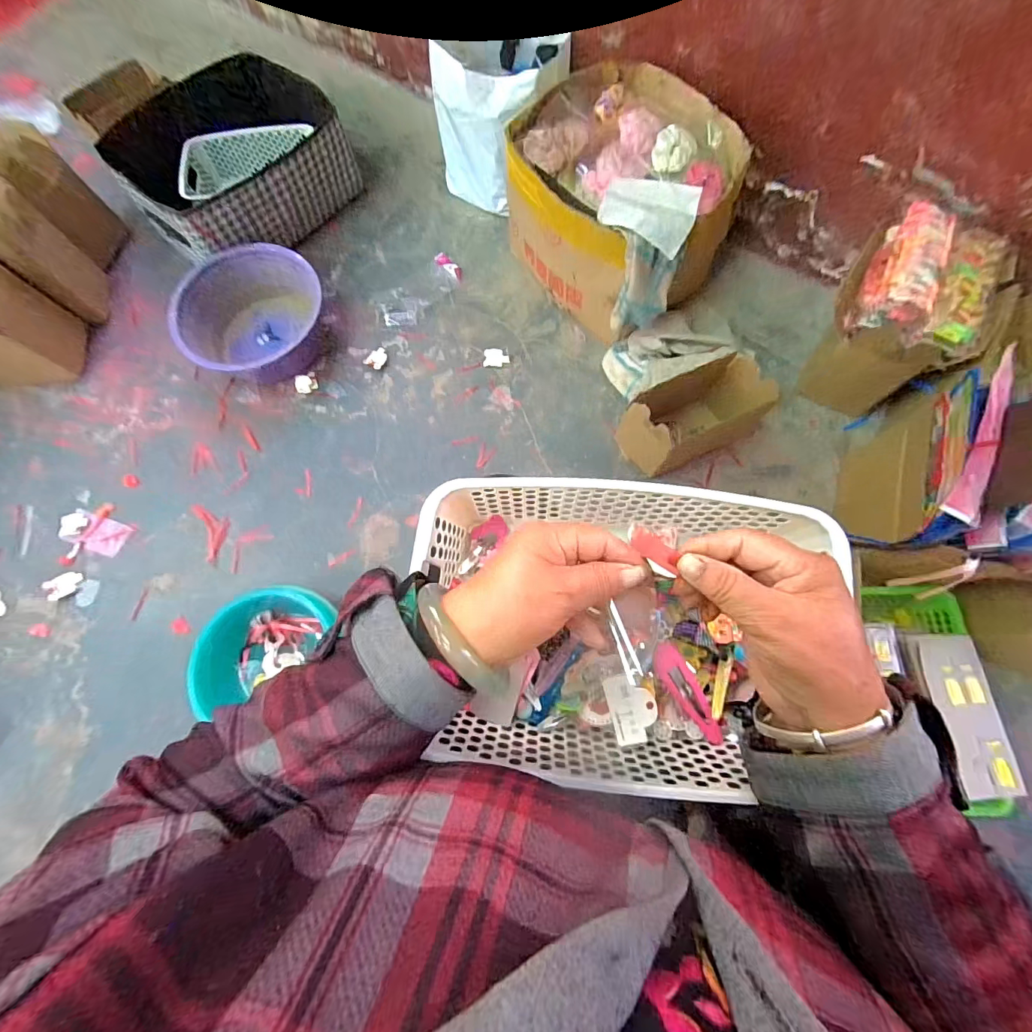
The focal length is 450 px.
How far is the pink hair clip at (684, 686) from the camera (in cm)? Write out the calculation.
Edge pixels: (657, 646), (721, 743)
True span ≈ 9.2 cm
Apparent span = √((721 − 657)² + (743 − 646)²) = 116 px
Depth = focal length × true span ÷ apparent span = 450 × 9.2 ÷ 116 = 35.7 cm
